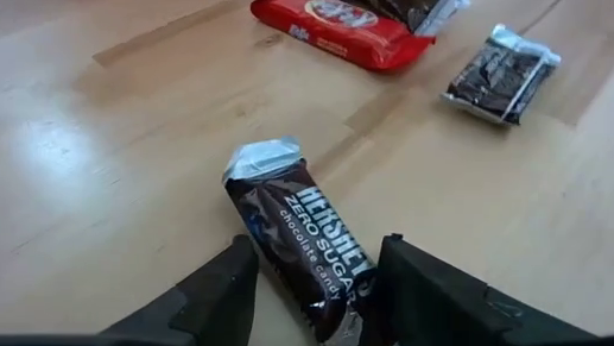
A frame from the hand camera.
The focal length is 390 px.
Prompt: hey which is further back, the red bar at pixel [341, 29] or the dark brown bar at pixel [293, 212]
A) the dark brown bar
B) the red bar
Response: B)

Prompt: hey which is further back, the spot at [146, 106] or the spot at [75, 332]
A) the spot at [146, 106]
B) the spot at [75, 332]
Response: A)

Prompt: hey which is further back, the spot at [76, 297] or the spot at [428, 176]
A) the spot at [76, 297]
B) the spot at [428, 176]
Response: B)

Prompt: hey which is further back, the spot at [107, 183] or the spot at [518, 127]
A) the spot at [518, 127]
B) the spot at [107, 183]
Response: A)

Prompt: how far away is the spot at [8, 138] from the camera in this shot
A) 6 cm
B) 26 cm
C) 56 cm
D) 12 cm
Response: D)

